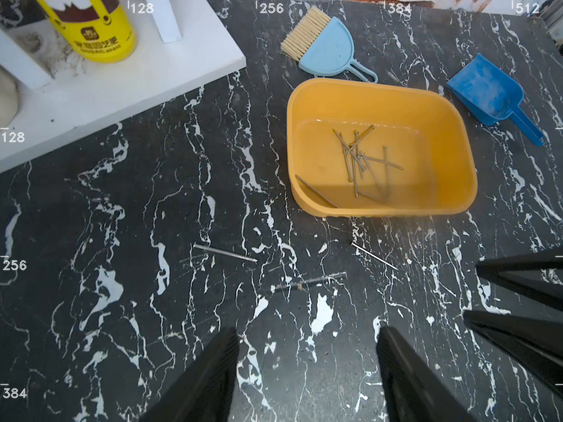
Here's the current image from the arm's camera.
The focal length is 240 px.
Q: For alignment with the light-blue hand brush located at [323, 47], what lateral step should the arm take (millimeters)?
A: right by 23
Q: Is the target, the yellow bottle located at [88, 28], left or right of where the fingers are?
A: left
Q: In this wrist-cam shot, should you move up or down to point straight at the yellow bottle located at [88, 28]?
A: up
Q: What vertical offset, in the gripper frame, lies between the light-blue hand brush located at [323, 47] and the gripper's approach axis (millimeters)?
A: up by 131
